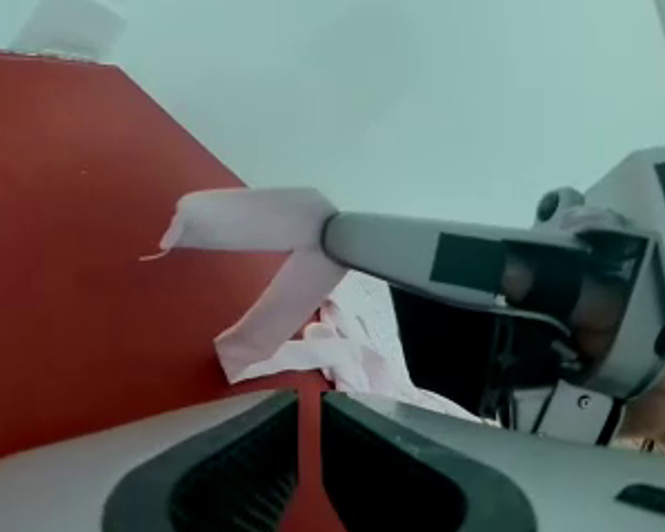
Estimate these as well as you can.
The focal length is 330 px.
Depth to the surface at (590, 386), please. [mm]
111
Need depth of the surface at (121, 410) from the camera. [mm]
135
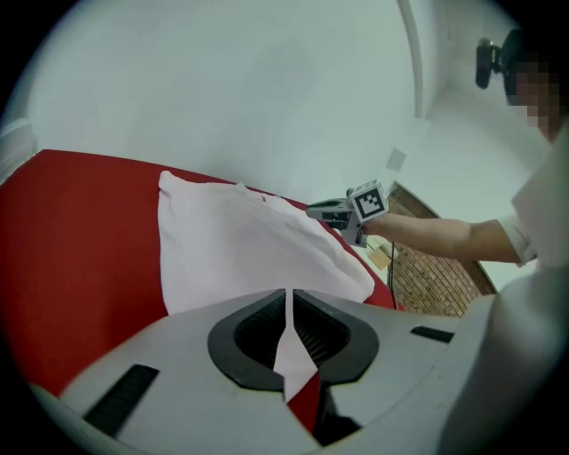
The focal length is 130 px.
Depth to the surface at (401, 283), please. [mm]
1141
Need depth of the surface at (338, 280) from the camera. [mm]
330
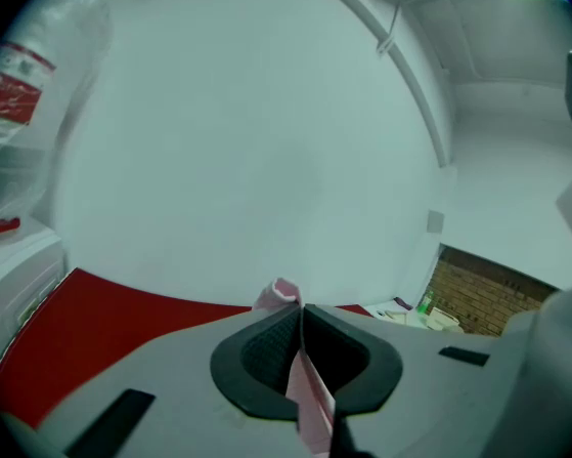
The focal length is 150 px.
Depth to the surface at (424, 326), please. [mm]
681
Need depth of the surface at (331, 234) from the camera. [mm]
547
